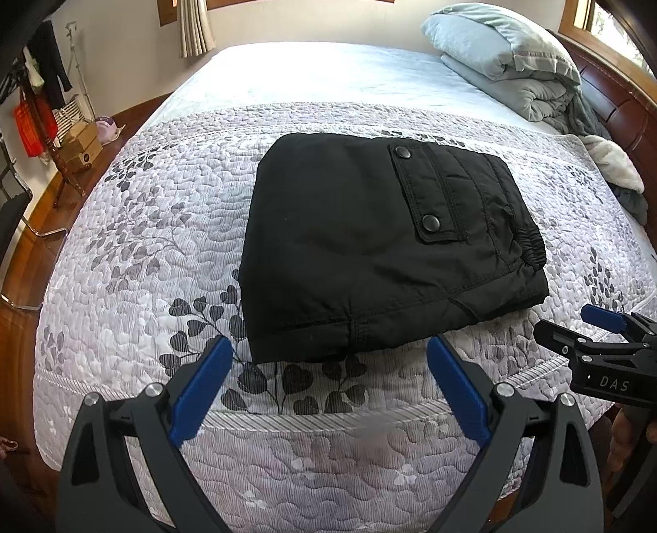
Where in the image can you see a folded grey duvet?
(506,56)

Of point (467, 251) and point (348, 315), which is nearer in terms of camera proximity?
point (348, 315)

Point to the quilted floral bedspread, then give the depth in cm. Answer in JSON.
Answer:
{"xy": [142, 246], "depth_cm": 26.1}

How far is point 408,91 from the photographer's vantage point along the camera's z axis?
0.61 m

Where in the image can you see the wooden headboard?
(618, 106)

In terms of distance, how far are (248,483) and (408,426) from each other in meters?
0.15

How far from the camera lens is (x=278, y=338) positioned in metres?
0.16

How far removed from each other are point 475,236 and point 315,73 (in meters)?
0.76

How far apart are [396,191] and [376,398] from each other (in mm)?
187

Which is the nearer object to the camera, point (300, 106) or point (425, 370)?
point (425, 370)

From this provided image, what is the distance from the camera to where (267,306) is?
16.1 centimetres

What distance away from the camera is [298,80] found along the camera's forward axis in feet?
2.01

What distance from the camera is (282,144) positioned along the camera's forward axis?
0.25m

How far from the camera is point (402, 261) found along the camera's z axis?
0.623 feet

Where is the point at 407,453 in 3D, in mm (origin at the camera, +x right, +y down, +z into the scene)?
(69, 164, 172)

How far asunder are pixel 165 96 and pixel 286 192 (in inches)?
86.01

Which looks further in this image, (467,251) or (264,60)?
(264,60)

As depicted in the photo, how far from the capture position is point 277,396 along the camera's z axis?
0.20 metres

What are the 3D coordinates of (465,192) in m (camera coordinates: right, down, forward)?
(0.141, -0.077, 0.228)

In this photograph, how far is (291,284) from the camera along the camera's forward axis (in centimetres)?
16.3

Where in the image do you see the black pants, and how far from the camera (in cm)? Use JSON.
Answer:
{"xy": [370, 246], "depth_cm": 19.4}

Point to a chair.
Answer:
(13, 213)
